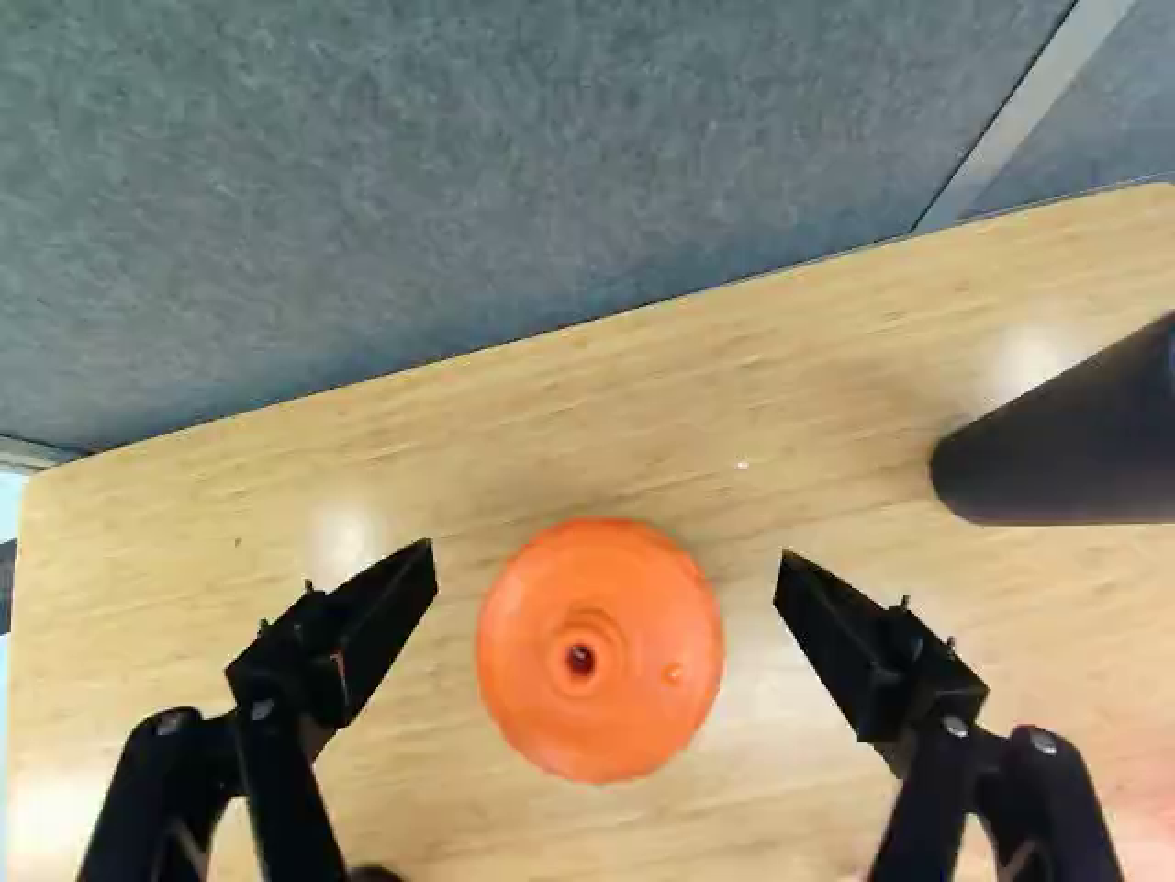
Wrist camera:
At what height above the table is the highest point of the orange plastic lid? about 21.6 cm
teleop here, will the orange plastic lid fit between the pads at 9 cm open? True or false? true
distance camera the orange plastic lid about 11.0 cm
